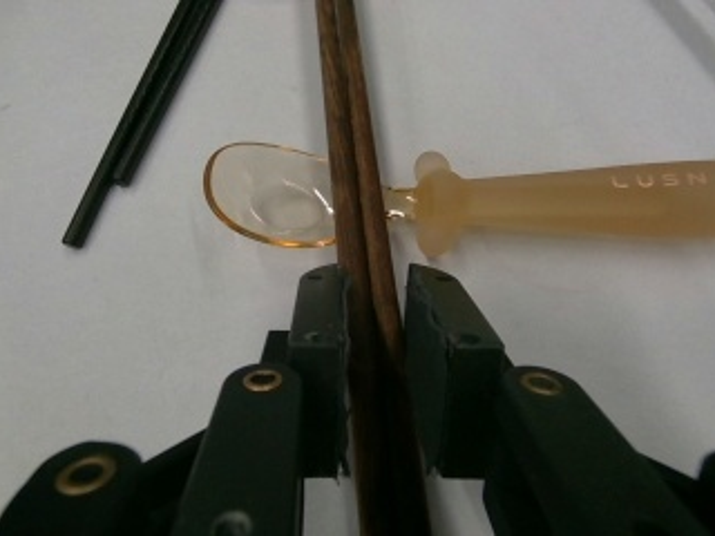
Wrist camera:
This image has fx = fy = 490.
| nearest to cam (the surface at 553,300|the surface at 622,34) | The surface at 553,300. |
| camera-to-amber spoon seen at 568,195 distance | 0.12 m. |
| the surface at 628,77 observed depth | 0.14 m. |
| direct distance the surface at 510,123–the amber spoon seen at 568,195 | 0.03 m. |
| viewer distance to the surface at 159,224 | 0.12 m. |
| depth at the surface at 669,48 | 0.15 m. |
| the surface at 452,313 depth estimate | 0.08 m. |
